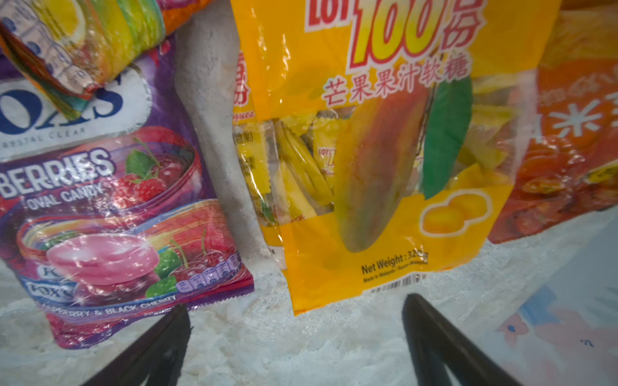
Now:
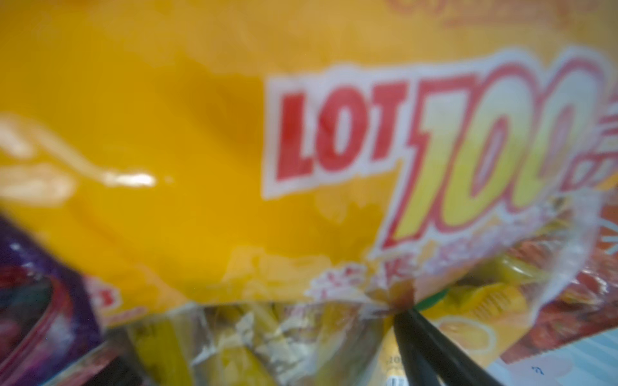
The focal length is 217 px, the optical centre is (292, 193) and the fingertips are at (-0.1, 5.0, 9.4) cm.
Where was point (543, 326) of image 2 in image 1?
[527, 217]
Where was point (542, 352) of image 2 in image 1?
[527, 236]
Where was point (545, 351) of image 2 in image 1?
[528, 235]
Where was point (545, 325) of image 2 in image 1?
[529, 215]
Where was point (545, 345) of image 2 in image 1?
[529, 231]
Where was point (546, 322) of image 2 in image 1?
[528, 210]
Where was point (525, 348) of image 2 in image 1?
[512, 233]
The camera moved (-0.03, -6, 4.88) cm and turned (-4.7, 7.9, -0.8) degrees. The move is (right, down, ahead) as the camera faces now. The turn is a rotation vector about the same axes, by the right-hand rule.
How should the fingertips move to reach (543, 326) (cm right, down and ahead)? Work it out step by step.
Same point in image 1: (527, 217)
Lens distortion: small
Corrected for the turn = (527, 217) rotated by (4.7, -7.9, 0.8) degrees = (469, 200)
Parallax in y = 200 - 326 = -126 px
Pixels from centre = 200 - 193 = 7 px
Depth = (focal length * move down - pixels from centre * move ahead) / parallax = (217 * (-6) - 7 * 4.88) / (-126) = (-1302 - 34.16) / (-126) = -1336.16 / (-126) = 10.6 cm
Right of the camera ≈ 12.3 cm
Down from the camera ≈ 6.1 cm
From the fingertips = (right, down, depth) - fingertips = (12.3, 6.1, 10.6) - (-0.1, 5.0, 9.4) = (12.4, 1.1, 1.2) cm
Between the fingers? no
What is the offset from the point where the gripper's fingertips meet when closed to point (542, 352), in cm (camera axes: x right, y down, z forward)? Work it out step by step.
Same point in image 1: (527, 236)
Lens distortion: small
Corrected for the turn = (527, 236) rotated by (4.7, -7.9, 0.8) degrees = (467, 216)
Parallax in y = 216 - 352 = -136 px
Pixels from centre = 216 - 193 = 23 px
Depth = (focal length * move down - pixels from centre * move ahead) / parallax = (217 * (-6) - 23 * 4.88) / (-136) = (-1302 - 112.24) / (-136) = -1414.24 / (-136) = 10.4 cm
Right of the camera ≈ 12.1 cm
Down from the camera ≈ 7.1 cm
From the fingertips = (right, down, depth) - fingertips = (12.1, 7.1, 10.4) - (-0.1, 5.0, 9.4) = (12.2, 2.1, 1.0) cm
Between the fingers? no
